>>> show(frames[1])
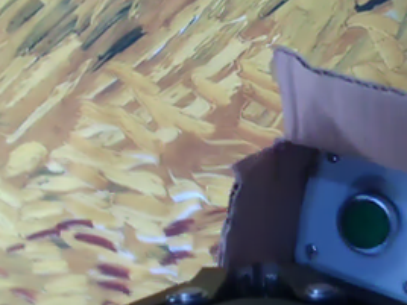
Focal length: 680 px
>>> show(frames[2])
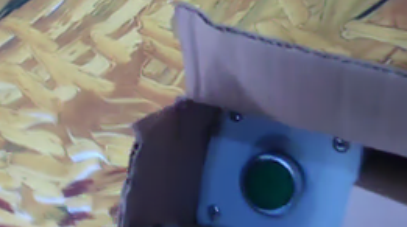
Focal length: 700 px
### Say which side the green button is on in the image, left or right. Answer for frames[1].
right

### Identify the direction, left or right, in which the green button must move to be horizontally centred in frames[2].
left

